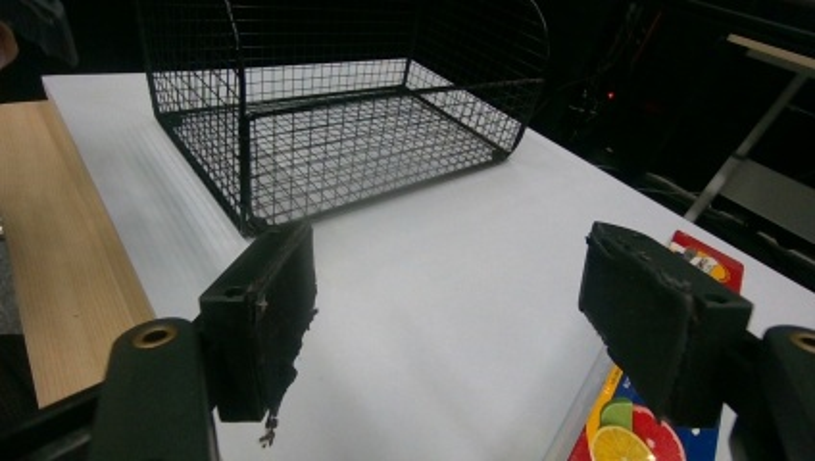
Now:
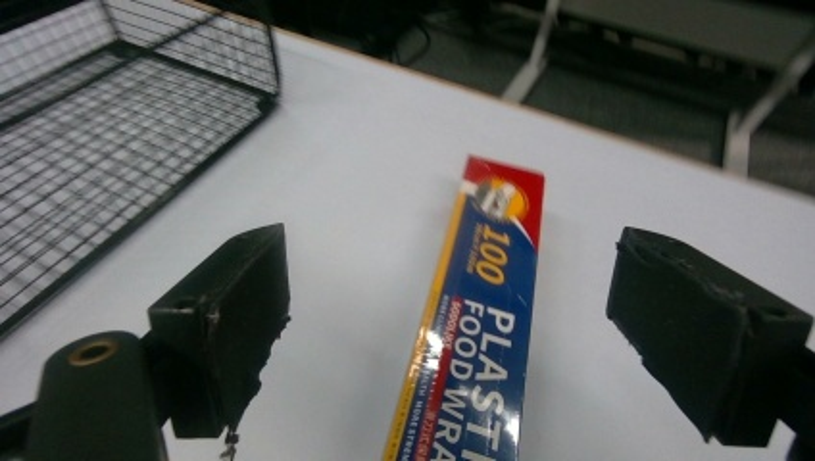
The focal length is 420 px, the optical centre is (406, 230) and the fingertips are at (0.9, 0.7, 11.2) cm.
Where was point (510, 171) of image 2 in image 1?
[714, 252]
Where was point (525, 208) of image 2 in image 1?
[727, 277]
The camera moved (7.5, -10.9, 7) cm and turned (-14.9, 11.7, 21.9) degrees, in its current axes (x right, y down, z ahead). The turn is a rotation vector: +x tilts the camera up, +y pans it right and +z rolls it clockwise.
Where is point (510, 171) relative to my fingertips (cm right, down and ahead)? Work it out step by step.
Match in image 1: (714, 252)
Lens distortion: small
Corrected for the turn = (714, 252) rotated by (14.9, -11.7, -21.9) degrees = (579, 53)
Disparity in y = 53 - 171 = -118 px
Pixels from centre = 53 - 230 = -177 px
Depth = (focal length * move down - pixels from centre * move ahead) / disparity = (420 * (-10.9) - (-177) * 7) / (-118) = (-4578 - (-1239)) / (-118) = -3339 / (-118) = 28.3 cm
Right of the camera = (x - centre x) * depth / focal length = (510 - 406) * 28.3 / 420 = 7.0 cm
Down from the camera = (y - centre y) * depth / focal length = (171 - 230) * 28.3 / 420 = -4.0 cm
From the fingertips = (right, down, depth) - fingertips = (7.0, -4.0, 28.3) - (0.9, 0.7, 11.2) = (6.1, -4.7, 17.1) cm
Between the fingers? no
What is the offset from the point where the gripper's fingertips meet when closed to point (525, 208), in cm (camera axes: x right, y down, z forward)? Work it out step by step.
Match in image 1: (727, 277)
Lens distortion: small
Corrected for the turn = (727, 277) rotated by (14.9, -11.7, -21.9) degrees = (594, 72)
Disparity in y = 72 - 208 = -136 px
Pixels from centre = 72 - 230 = -158 px
Depth = (focal length * move down - pixels from centre * move ahead) / disparity = (420 * (-10.9) - (-158) * 7) / (-136) = (-4578 - (-1106)) / (-136) = -3472 / (-136) = 25.5 cm
Right of the camera = (x - centre x) * depth / focal length = (525 - 406) * 25.5 / 420 = 7.2 cm
Down from the camera = (y - centre y) * depth / focal length = (208 - 230) * 25.5 / 420 = -1.3 cm
From the fingertips = (right, down, depth) - fingertips = (7.2, -1.3, 25.5) - (0.9, 0.7, 11.2) = (6.3, -2.0, 14.3) cm
Between the fingers? no
